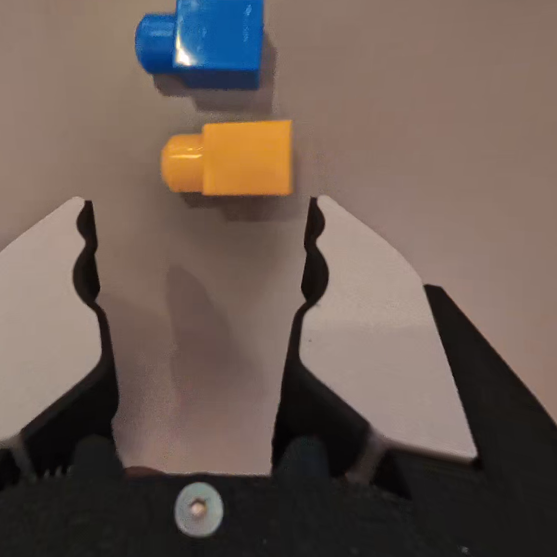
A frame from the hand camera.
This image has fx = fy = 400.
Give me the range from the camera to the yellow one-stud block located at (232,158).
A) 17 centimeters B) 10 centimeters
A
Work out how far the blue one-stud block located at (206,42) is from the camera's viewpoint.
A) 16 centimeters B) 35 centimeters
A
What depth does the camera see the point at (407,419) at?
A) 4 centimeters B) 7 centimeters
B
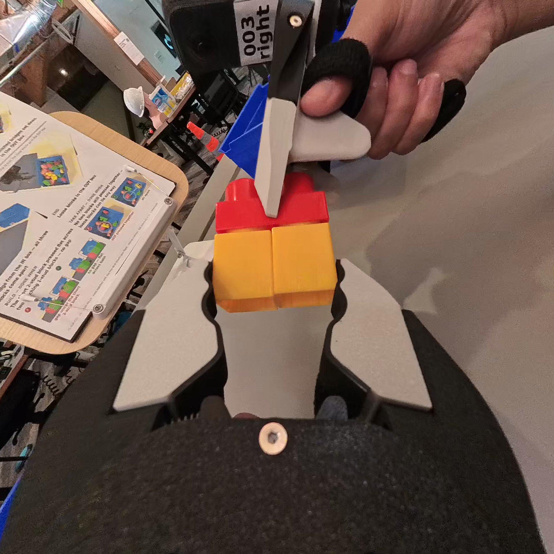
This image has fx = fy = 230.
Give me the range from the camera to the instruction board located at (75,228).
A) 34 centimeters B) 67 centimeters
A
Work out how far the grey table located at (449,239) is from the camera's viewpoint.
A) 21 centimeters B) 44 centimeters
A
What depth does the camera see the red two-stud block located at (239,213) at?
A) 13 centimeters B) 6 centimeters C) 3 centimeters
A
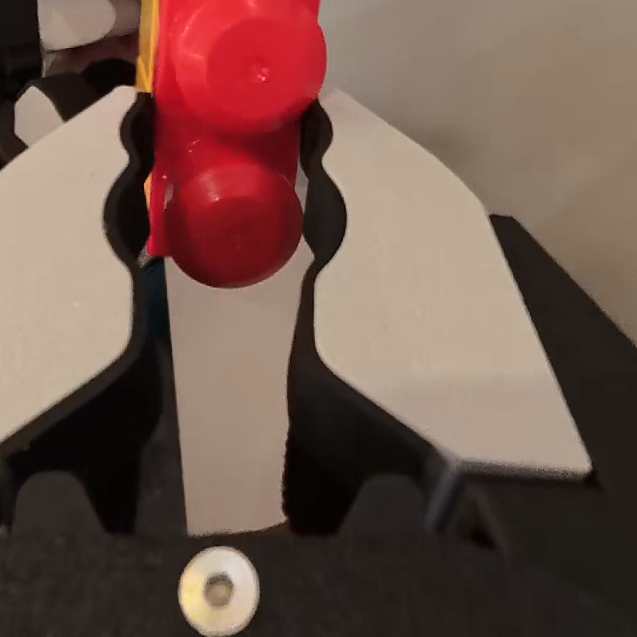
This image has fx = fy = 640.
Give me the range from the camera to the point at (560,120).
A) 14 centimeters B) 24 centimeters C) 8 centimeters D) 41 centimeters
B
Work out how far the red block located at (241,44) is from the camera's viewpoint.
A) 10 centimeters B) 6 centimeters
A
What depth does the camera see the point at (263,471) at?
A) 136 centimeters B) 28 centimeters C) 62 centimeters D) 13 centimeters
B
